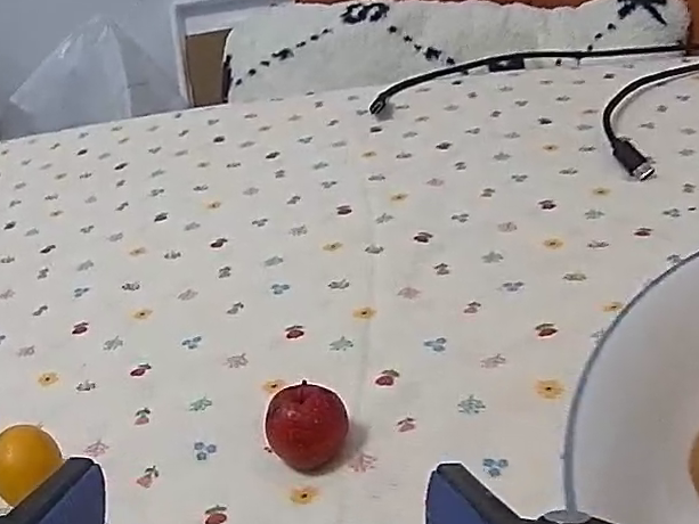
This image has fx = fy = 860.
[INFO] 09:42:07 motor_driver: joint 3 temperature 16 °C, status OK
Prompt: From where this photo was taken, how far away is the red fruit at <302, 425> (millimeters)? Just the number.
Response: 242

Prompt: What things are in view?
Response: There are small red and orange fruits, a white dish, two black cables, a patterned cloth, a fluffy white cushion and a clear plastic bag.

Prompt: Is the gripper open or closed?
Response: It's open.

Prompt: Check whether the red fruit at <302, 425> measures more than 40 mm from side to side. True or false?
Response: false

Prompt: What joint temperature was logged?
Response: The logged temperature for joint 3 was 16 °C.

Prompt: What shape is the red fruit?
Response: Round, like a ball.

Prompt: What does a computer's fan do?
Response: It moves air through the computer to keep its parts cool.

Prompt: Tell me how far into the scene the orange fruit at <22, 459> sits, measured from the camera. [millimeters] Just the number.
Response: 249

